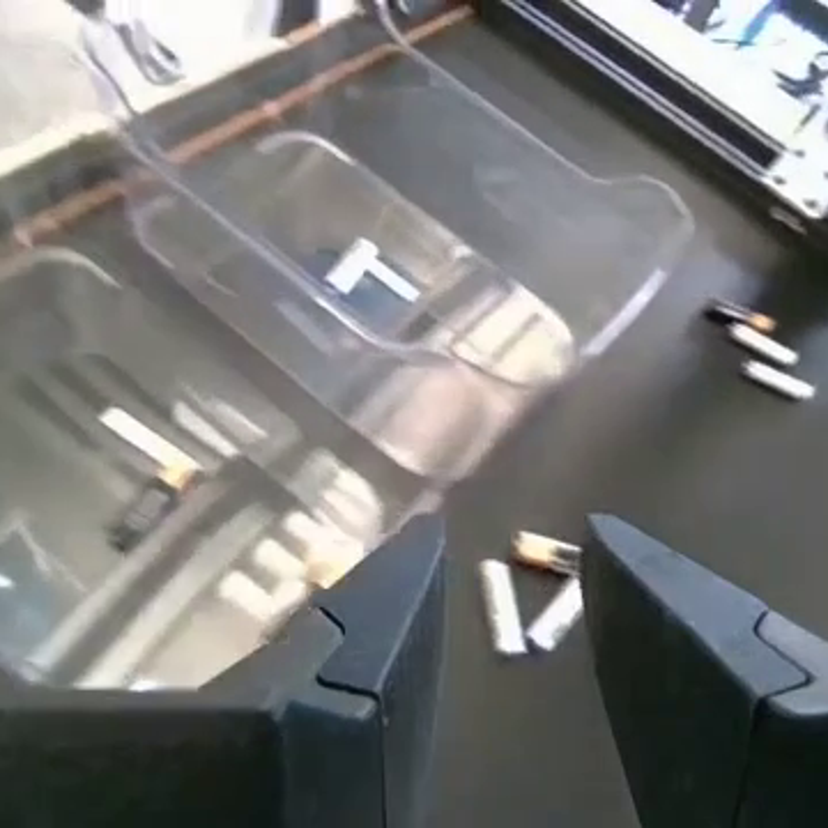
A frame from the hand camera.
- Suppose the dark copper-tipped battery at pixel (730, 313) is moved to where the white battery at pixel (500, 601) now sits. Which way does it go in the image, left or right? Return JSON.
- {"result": "left"}
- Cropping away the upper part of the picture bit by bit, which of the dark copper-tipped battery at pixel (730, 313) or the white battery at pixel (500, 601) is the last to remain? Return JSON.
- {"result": "the white battery"}
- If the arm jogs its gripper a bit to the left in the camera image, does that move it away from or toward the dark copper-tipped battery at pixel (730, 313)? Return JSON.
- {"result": "away from"}
